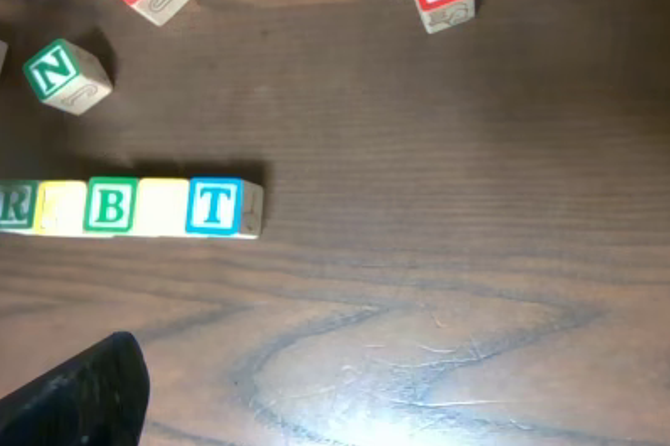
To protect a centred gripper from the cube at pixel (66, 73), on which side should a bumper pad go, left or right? Left.
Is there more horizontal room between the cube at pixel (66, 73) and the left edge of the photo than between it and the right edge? No.
